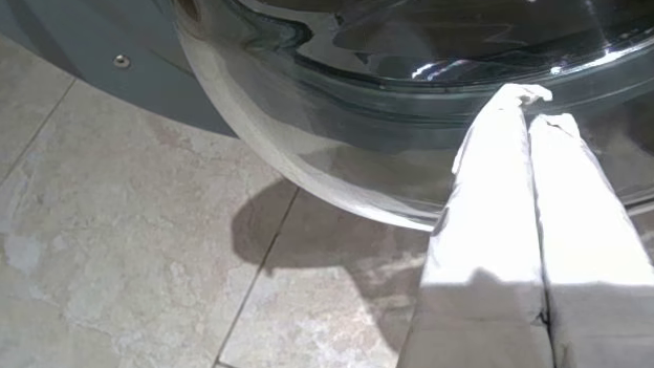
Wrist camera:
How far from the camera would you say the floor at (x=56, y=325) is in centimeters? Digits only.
80.8
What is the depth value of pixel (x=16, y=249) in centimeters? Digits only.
86.2
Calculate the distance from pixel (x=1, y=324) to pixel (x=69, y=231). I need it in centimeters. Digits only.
11.9
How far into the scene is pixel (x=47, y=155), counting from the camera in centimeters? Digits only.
91.2
